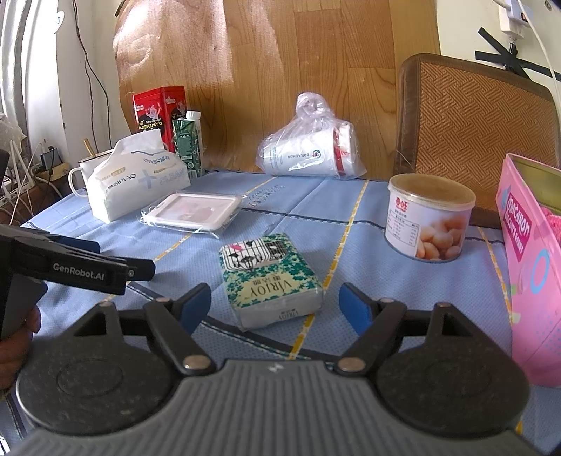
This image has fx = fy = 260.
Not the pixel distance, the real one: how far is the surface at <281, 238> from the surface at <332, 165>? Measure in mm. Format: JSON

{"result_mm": 217}

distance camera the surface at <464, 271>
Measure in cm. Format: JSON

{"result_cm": 16.7}

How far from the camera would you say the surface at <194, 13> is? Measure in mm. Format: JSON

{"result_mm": 402}

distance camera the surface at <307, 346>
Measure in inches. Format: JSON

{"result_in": 5.3}

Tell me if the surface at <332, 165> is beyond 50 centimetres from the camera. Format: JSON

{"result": false}

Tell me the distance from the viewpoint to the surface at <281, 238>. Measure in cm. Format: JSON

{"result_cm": 19.6}

